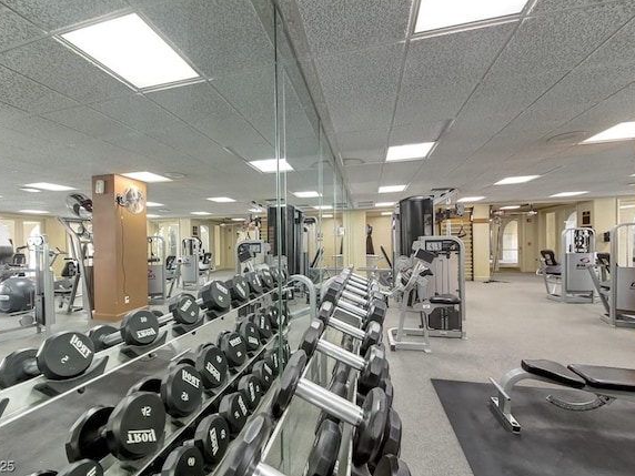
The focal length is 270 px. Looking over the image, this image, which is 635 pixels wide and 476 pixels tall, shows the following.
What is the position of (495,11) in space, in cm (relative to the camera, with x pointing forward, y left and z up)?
(152, -96, 123)

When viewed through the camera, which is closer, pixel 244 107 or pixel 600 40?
pixel 600 40

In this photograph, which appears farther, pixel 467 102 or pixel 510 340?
pixel 510 340

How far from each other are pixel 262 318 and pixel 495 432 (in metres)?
1.82

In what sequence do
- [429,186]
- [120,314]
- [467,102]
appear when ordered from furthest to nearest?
1. [429,186]
2. [120,314]
3. [467,102]

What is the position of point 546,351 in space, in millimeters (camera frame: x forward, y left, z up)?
(3240, -2597, -1288)

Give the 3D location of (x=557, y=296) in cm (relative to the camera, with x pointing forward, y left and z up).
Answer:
(602, -505, -124)

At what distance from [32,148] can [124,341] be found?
3.55 metres

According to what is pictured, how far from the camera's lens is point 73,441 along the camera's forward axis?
40.3 inches

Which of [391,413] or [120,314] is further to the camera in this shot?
[120,314]

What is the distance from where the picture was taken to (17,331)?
387 centimetres

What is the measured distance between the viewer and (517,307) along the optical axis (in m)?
5.31

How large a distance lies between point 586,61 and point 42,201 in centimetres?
995

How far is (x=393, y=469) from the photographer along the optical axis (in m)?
0.82

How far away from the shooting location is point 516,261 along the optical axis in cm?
1162

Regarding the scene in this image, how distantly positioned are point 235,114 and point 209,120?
0.31 metres

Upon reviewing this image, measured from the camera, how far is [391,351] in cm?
329

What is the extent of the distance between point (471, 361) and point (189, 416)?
287 centimetres

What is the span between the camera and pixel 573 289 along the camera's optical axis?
5.58 meters

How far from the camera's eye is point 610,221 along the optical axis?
8.53 metres

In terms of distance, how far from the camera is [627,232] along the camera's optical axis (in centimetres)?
803

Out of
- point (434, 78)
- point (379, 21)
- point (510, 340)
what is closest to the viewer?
point (379, 21)

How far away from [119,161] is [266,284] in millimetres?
3101
